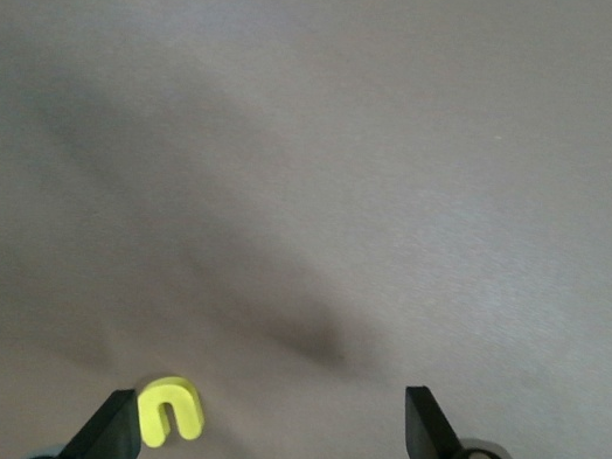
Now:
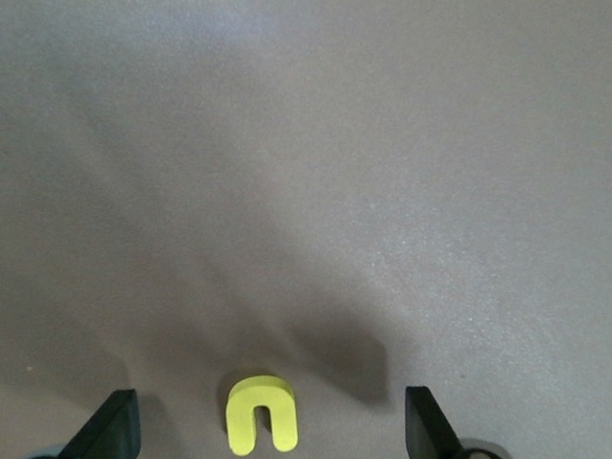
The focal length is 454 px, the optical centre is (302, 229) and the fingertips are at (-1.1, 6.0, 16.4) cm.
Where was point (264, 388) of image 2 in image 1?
[167, 387]
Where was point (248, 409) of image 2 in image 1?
[154, 406]
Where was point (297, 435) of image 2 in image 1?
[201, 424]
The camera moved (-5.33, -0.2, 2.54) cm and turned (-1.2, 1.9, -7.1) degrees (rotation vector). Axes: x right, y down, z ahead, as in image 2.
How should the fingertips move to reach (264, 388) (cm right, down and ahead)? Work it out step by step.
In image 1: (167, 387)
Lens distortion: small
With the camera's turn undone = (167, 387) rotated by (1.2, -1.9, 7.1) degrees = (133, 359)
Shift in x = 133 − 264 = -131 px
Pixels from centre = 133 − 302 = -169 px
Depth = (focal length × move right − pixels from centre × move ahead) / shift = (454 × (-5.33) − (-169) × 2.54) / (-131) = (-2419.82 − (-429.26)) / (-131) = -1990.56 / (-131) = 15.2 cm
Right of the camera = (x − centre x) × depth / focal length = (264 − 302) × 15.2 / 454 = -1.3 cm
Down from the camera = (y − centre y) × depth / focal length = (388 − 229) × 15.2 / 454 = 5.3 cm
From the fingertips = (right, down, depth) − fingertips = (-1.3, 5.3, 15.2) − (-1.1, 6.0, 16.4) = (-0.2, -0.7, -1.2) cm
Would the fingertips close on that exact spot? yes
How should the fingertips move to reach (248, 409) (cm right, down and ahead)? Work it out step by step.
In image 1: (154, 406)
Lens distortion: small
With the camera's turn undone = (154, 406) rotated by (1.2, -1.9, 7.1) degrees = (118, 377)
Shift in x = 118 − 248 = -130 px
Pixels from centre = 118 − 302 = -184 px
Depth = (focal length × move right − pixels from centre × move ahead) / shift = (454 × (-5.33) − (-184) × 2.54) / (-130) = (-2419.82 − (-467.36)) / (-130) = -1952.46 / (-130) = 15.0 cm
Right of the camera = (x − centre x) × depth / focal length = (248 − 302) × 15.0 / 454 = -1.8 cm
Down from the camera = (y − centre y) × depth / focal length = (409 − 229) × 15.0 / 454 = 5.9 cm
From the fingertips = (right, down, depth) − fingertips = (-1.8, 5.9, 15.0) − (-1.1, 6.0, 16.4) = (-0.7, -0.1, -1.4) cm
Would the fingertips close on that exact spot? yes
